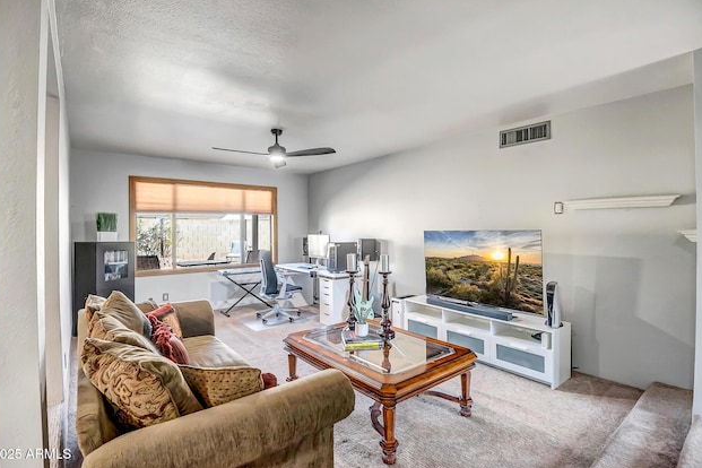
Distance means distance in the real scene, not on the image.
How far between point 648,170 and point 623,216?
0.40 meters

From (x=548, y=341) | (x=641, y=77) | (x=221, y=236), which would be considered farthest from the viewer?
(x=221, y=236)

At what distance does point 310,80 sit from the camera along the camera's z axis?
2.63 m

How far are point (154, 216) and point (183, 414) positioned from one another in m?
4.96

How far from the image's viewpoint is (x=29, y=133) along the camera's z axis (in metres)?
1.26

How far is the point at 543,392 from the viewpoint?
2907mm

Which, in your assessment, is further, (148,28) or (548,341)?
(548,341)

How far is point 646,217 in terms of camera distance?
2.91m

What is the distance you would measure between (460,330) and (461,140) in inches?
85.2

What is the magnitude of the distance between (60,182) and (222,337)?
8.14 feet

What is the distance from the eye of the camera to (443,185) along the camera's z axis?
4.42 meters

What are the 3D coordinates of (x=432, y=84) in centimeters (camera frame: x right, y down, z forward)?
(61, -113, 270)

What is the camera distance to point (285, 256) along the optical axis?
21.9 feet

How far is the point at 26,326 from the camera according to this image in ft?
4.12

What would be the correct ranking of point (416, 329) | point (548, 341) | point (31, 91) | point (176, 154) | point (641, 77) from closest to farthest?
1. point (31, 91)
2. point (641, 77)
3. point (548, 341)
4. point (416, 329)
5. point (176, 154)

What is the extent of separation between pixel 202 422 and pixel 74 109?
328 cm

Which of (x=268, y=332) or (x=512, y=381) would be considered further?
(x=268, y=332)

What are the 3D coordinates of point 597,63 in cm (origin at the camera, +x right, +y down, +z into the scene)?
(163, -113, 237)

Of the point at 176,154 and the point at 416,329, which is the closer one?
the point at 416,329

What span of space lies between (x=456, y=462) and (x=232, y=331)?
3329mm

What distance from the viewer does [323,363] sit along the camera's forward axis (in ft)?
8.22

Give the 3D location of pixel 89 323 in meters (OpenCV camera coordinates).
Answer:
(-1.40, 0.48, 1.92)

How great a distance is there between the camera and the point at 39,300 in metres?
1.30
